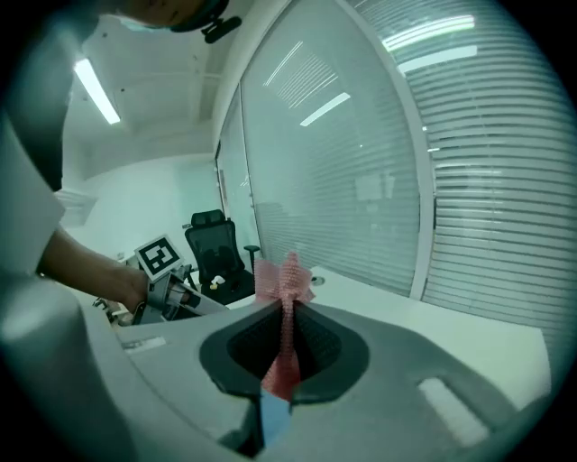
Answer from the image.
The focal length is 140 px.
(1) which one closer to camera, point 332,152 or point 305,160? Answer in JSON.
Solution: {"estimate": "point 332,152"}
(2) Any idea how far point 262,254 is from point 305,160? Answer in centimetres. Answer in JSON.
Solution: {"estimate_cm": 90.0}
(3) Distance of point 262,254 from the lens? Answer in centimetres. Answer in JSON.
Solution: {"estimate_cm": 121.6}
(4) Can you see whether point 251,232 or point 319,153 is farther from the camera? Answer in JSON.
Solution: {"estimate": "point 251,232"}
(5) Which sits further from the lens, point 189,257 or point 386,171? Answer in JSON.
Solution: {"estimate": "point 189,257"}
(6) How much distance lies between point 386,171 and point 189,257, point to point? Answer in centimetres. Answer in JSON.
Solution: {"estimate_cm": 322.0}
(7) what is distance between point 332,152 and point 251,232
Answer in centimetres. Answer in JSON.
Solution: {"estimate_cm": 115.9}
